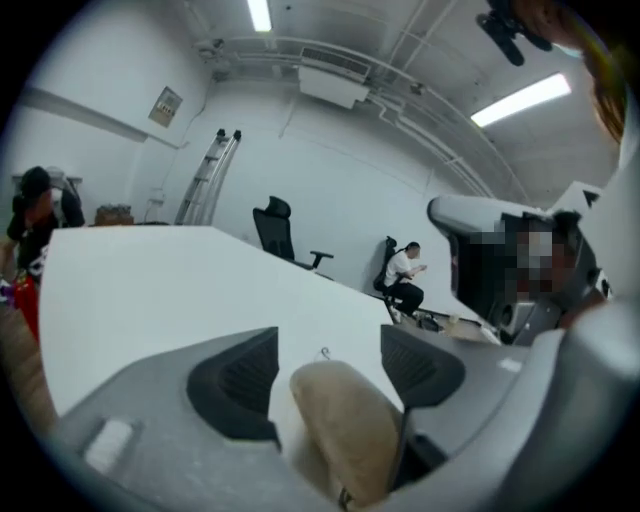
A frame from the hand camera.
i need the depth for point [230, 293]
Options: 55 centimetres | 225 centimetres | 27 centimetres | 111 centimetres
27 centimetres
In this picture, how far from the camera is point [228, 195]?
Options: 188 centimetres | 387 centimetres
188 centimetres
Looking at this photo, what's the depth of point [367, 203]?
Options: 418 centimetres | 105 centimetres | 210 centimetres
210 centimetres
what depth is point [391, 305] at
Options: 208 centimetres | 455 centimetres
208 centimetres
